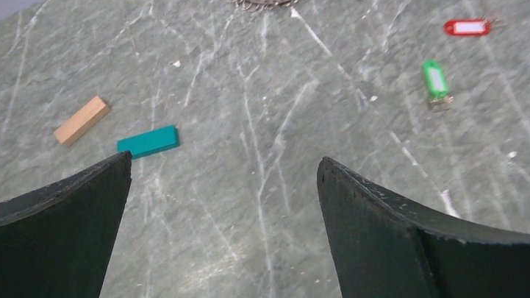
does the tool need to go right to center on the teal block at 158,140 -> nope
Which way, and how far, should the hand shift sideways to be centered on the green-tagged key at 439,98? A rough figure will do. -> Looks like 23 cm to the right.
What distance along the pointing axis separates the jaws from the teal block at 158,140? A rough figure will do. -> 15 cm or so.
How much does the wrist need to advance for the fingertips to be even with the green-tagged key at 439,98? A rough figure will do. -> About 17 cm, forward only.
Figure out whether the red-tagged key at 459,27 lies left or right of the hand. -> Confirmed: right.
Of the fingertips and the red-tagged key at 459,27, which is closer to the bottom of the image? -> The fingertips are closer to the bottom edge than the red-tagged key at 459,27.
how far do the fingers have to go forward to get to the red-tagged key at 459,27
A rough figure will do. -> Close to 25 cm.
